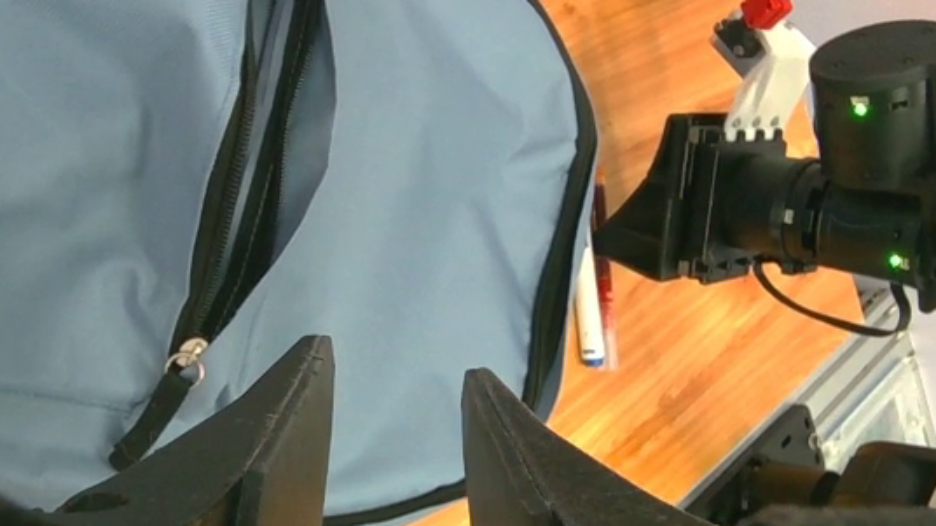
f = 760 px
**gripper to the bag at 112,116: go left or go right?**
I'd say left.

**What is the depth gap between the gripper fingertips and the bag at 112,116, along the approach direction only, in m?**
I'd say 0.112 m.

